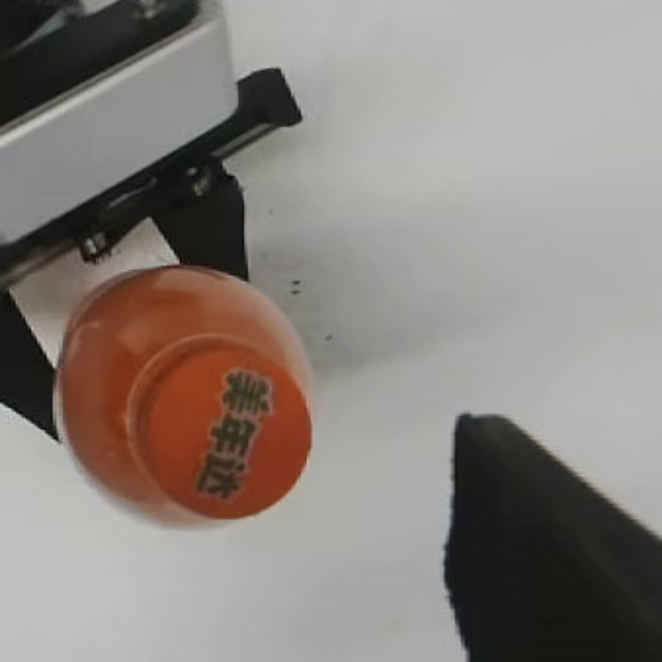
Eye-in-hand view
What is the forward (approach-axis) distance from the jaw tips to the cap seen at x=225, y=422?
3.9 cm.

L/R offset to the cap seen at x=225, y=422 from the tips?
Right: 0.2 cm.

